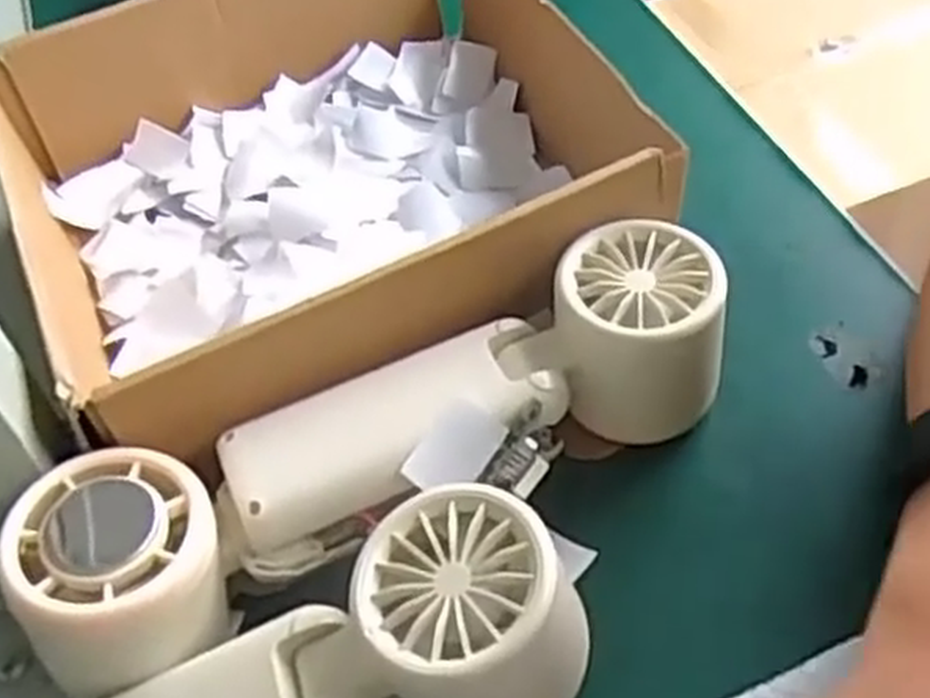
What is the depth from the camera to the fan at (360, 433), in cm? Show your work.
Edges: (215, 449), (726, 304)
Actual size parallel to the image plane ≈ 17.0 cm
Size in the image = √((726 − 215)² + (449 − 304)²) = 531 px
Focal length ≈ 1090 px
Depth = focal length × actual size ÷ size in the image = 1090 × 17.0 ÷ 531 = 34.9 cm
